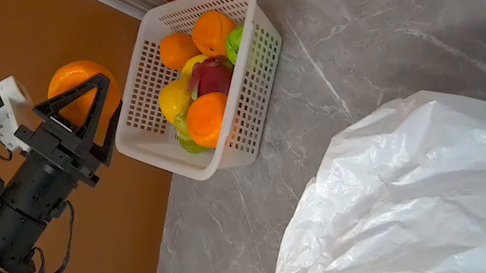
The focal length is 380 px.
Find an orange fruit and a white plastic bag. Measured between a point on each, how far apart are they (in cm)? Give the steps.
Orange fruit: pixel (206, 110), depth ~ 52.4 cm
White plastic bag: pixel (465, 238), depth ~ 22.2 cm
Offset across the image ~ 19.4 cm
Depth offset = 52.4 - 22.2 = 30.2 cm
Total distance = sqrt(offset across the image**2 + depth offset**2) = sqrt(19.4**2 + 30.2**2) = 35.9 cm
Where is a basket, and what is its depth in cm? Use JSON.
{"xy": [146, 139], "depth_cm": 77.0}
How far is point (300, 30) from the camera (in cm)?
56.9
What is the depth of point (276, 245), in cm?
52.6
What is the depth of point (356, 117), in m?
0.470
